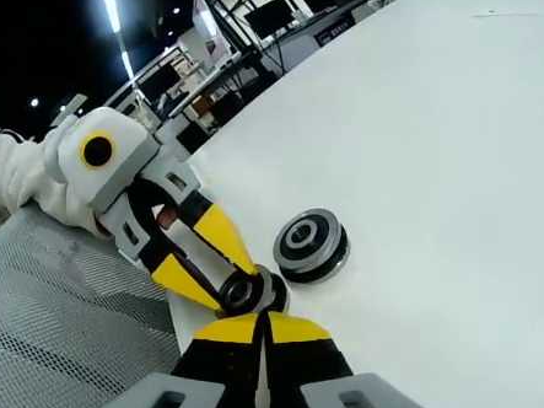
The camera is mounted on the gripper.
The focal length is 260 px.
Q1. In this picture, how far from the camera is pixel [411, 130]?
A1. Approx. 17.7 centimeters

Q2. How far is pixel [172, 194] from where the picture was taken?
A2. Approx. 17.0 centimeters

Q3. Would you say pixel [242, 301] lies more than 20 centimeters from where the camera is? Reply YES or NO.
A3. NO

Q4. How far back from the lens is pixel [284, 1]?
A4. Approx. 212.4 centimeters

